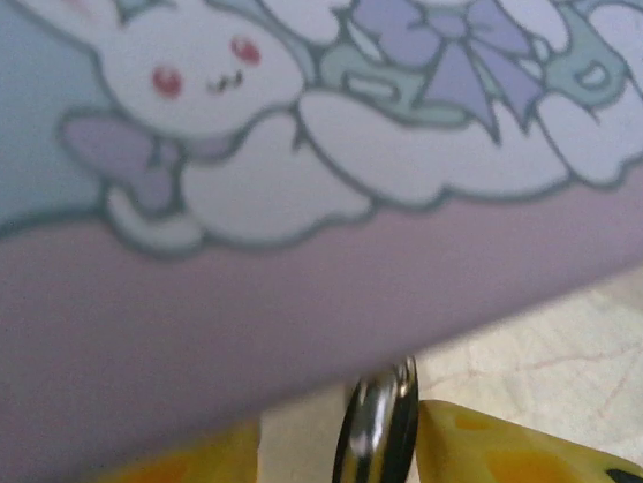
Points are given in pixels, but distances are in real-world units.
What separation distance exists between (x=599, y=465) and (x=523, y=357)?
2.71 inches

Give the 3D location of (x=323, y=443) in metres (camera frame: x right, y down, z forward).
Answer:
(0.000, 0.045, 0.100)

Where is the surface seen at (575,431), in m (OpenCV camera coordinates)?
(0.073, 0.055, 0.125)

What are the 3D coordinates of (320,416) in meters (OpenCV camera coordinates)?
(0.000, 0.040, 0.101)

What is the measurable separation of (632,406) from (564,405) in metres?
0.028

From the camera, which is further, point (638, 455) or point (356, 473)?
point (638, 455)

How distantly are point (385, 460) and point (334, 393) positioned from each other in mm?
23

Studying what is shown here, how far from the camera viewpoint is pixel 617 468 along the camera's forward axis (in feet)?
0.196

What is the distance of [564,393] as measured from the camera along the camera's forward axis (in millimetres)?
128

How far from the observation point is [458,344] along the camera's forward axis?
0.394ft

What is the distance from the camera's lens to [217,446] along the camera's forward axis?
0.063 m

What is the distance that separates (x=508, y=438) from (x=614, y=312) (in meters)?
0.103

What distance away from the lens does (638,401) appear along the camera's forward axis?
0.452 ft

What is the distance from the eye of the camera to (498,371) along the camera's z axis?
12.2 cm

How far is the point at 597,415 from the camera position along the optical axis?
0.426 ft

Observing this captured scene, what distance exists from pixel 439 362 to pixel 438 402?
32 millimetres

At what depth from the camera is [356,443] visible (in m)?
0.085

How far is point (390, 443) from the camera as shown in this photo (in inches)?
3.29

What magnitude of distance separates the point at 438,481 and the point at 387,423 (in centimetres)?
1.4
